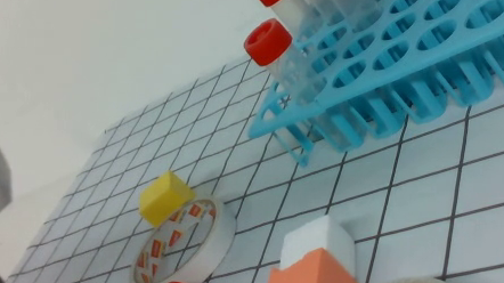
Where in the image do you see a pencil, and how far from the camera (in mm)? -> I can't find the pencil in this picture.
